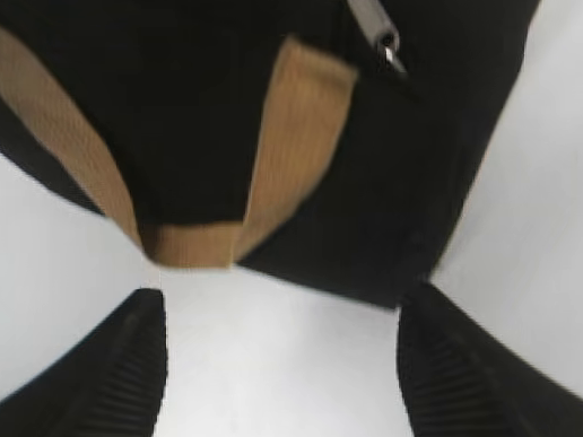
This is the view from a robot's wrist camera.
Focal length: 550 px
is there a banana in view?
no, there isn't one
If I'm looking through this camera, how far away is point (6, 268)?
30.5 centimetres
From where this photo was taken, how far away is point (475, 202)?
26.9 centimetres
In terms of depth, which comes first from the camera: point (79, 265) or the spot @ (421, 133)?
The spot @ (421, 133)
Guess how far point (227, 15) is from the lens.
26.3 centimetres
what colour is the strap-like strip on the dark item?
it's a tan brown colour.
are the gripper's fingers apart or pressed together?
they're apart, with a gap between them.
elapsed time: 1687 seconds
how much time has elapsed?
1687 seconds
